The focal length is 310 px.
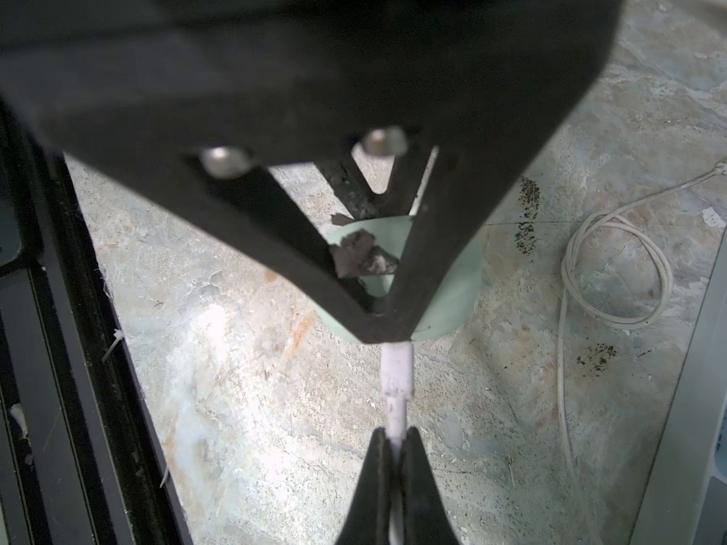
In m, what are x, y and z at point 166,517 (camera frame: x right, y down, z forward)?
(-0.111, 0.130, 0.187)

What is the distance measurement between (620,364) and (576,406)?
0.041 meters

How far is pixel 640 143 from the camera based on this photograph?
22.1 centimetres

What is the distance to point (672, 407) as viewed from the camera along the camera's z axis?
0.176 meters

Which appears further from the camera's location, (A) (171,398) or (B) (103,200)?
(B) (103,200)

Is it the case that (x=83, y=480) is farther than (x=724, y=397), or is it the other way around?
(x=83, y=480)

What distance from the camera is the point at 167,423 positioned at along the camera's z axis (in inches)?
7.67

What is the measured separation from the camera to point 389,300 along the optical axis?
75 millimetres

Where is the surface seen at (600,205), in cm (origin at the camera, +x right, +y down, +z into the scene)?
(17.6, -4.6, 21.1)

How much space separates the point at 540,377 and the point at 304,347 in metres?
0.152

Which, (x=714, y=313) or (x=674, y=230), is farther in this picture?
(x=674, y=230)

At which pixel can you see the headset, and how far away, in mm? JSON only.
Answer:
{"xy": [624, 322], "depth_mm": 179}

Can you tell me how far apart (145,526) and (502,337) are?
232mm

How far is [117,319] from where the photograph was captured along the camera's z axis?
21.5cm

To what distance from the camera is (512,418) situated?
18.3 centimetres

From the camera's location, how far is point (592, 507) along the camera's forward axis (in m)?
0.170

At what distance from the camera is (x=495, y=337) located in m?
0.194

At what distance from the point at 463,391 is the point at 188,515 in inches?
6.73
